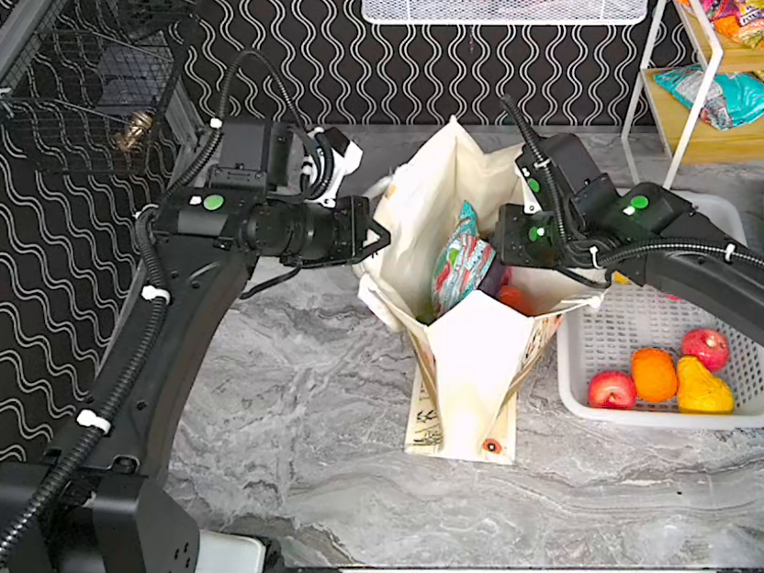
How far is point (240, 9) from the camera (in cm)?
108.9
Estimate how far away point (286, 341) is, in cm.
97.5
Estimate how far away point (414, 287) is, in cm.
91.5
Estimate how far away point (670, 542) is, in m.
0.81
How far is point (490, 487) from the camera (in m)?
0.85
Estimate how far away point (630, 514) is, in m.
0.83
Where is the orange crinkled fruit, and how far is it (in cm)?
(655, 368), 88.2 cm
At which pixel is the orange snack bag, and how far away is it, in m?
(742, 5), 0.855 m
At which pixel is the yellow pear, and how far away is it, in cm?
(700, 390), 86.0 cm
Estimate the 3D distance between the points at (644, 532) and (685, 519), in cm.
5.5
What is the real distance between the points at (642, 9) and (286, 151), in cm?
54.2
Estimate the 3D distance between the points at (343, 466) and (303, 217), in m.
0.38
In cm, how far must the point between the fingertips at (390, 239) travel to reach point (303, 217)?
14.3
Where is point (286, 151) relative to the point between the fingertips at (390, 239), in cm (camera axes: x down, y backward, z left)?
-9.0, 13.8, 8.0
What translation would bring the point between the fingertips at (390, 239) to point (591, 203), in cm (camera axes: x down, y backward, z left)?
-4.1, 14.5, -20.7
